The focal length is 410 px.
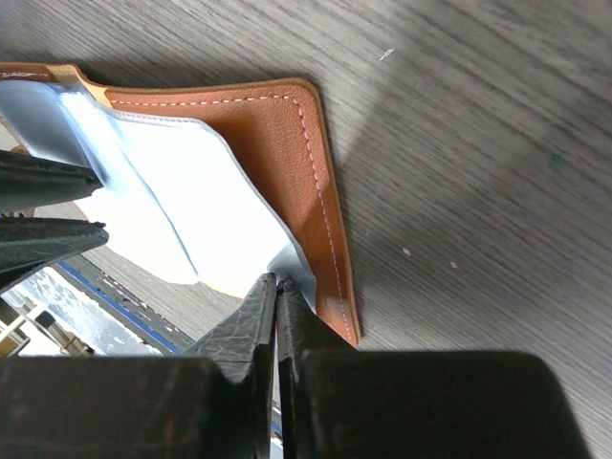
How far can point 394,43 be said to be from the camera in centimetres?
7.1

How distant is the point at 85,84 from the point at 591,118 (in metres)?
0.127

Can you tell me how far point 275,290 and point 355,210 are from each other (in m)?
0.038

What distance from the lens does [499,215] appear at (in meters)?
0.084

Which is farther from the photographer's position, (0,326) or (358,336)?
(0,326)

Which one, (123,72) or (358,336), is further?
(358,336)

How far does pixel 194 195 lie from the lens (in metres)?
0.134

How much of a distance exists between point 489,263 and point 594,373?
0.130 feet

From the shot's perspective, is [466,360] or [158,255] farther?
[158,255]

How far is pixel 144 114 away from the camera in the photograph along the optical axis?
0.382 ft

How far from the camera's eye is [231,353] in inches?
3.07

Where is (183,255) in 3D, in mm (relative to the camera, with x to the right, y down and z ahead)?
(-54, 11, 178)

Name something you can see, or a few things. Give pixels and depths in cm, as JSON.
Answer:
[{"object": "card holder", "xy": [304, 163], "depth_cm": 10.0}]

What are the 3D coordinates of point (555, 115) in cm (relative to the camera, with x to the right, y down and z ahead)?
(3.8, -1.8, 6.6)

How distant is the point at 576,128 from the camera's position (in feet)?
0.215

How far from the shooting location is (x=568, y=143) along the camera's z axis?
0.222ft

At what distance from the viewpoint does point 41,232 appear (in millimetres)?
137

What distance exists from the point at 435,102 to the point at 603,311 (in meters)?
0.056
